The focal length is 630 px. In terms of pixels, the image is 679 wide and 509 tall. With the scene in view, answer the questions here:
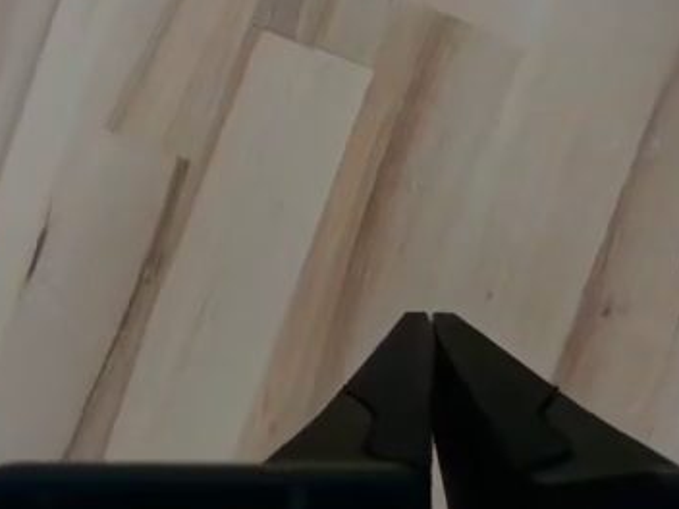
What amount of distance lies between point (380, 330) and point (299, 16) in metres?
0.112

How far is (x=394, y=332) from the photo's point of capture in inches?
3.74

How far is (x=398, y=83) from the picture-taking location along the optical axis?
212 mm

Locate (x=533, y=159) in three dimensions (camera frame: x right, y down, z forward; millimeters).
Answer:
(66, -32, 208)

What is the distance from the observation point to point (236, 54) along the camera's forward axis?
217mm

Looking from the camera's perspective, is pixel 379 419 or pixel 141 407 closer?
pixel 379 419

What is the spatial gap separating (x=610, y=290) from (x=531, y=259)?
0.029 meters

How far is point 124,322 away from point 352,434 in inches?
7.02

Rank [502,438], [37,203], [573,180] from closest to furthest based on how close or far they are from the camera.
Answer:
[502,438]
[573,180]
[37,203]

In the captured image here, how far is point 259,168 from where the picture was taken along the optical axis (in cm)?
21.8

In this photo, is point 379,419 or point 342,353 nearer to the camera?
point 379,419

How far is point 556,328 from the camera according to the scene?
0.210 m

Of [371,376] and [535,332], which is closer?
[371,376]

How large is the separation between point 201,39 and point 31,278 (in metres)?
0.104

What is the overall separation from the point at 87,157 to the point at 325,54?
3.57 inches

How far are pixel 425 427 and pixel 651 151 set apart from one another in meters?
0.176

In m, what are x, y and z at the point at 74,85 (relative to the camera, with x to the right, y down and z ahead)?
(-0.093, -0.059, 0.224)

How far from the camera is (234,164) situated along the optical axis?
219 millimetres

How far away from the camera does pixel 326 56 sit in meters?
0.214

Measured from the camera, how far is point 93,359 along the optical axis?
0.746ft

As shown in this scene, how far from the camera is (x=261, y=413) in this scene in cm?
22.2

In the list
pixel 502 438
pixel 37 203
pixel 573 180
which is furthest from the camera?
pixel 37 203

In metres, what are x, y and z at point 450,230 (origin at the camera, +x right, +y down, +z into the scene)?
(0.038, -0.008, 0.212)
